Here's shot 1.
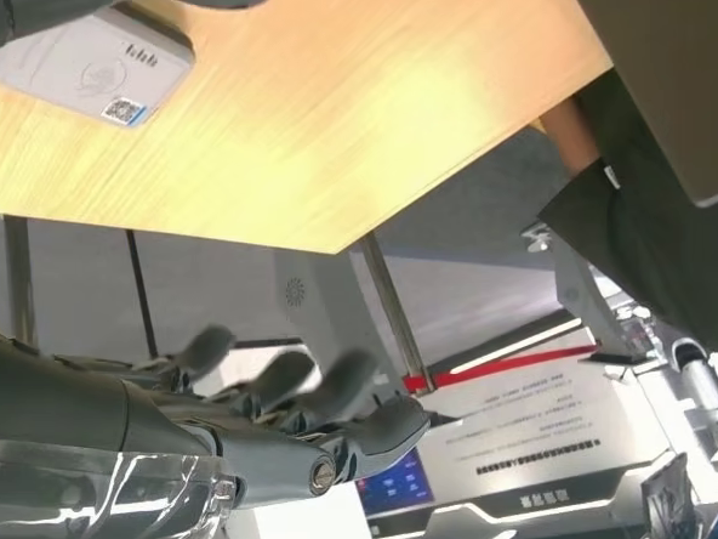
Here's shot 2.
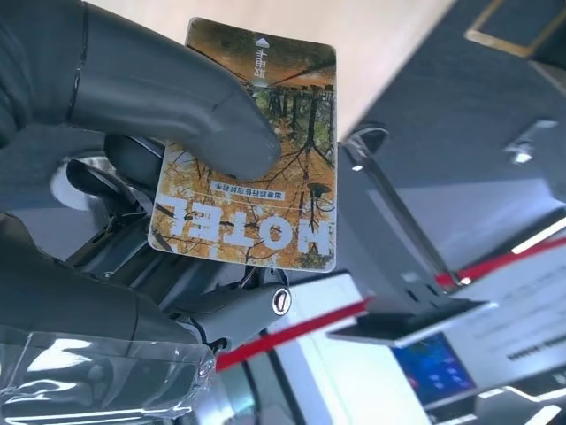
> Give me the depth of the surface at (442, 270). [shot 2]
173.5 centimetres.
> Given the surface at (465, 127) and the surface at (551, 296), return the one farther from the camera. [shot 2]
The surface at (551, 296).
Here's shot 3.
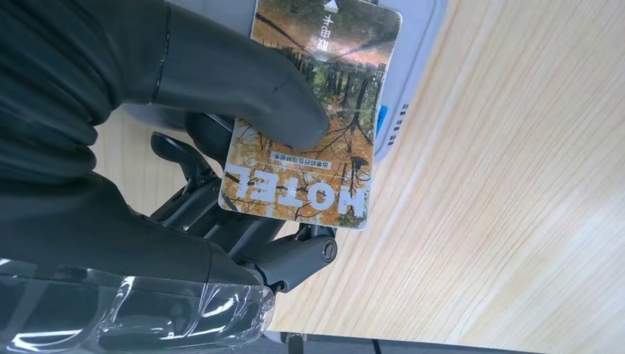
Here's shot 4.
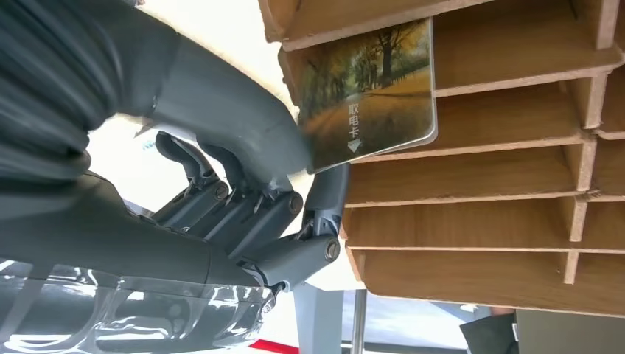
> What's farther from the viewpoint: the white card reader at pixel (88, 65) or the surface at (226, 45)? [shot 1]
The surface at (226, 45).
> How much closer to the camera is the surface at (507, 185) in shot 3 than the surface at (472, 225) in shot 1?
301.4 centimetres.
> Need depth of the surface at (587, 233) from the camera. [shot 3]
21.3 centimetres.
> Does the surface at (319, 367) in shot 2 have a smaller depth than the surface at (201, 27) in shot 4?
No.
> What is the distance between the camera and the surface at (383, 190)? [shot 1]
69.1 centimetres.
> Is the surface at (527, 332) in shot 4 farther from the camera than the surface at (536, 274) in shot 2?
No.
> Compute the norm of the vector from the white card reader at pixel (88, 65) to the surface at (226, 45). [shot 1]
10.7 centimetres.
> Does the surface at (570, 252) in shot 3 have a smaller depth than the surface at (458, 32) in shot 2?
Yes.
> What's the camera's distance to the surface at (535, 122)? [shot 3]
17.0 centimetres.
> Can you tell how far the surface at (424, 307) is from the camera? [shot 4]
393.7 centimetres.
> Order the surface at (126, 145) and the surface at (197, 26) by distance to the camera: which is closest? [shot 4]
The surface at (197, 26).
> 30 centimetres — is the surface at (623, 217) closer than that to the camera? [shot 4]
Yes.
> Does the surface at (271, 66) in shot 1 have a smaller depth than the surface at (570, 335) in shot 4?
No.
